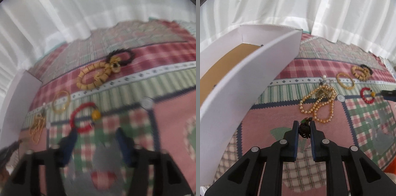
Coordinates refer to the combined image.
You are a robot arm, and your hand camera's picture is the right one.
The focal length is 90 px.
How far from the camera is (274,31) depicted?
250mm

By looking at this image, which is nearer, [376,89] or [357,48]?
[376,89]

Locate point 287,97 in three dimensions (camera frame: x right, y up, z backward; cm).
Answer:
(-2.3, 0.1, -21.0)

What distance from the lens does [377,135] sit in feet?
0.569

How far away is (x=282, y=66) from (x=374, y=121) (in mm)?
311

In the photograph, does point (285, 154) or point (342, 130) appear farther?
point (342, 130)

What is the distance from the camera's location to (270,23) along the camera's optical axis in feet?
1.301

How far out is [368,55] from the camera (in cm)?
45.6

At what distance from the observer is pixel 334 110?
0.205 m

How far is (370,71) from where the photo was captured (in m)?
0.332

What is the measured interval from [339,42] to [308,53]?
0.306 m

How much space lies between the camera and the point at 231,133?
0.470ft

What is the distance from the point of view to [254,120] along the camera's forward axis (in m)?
0.173

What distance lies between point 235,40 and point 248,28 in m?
0.088

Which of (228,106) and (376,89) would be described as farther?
(376,89)

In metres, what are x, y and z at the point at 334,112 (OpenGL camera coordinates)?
(0.084, -0.033, -0.202)

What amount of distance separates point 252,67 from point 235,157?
17.6cm
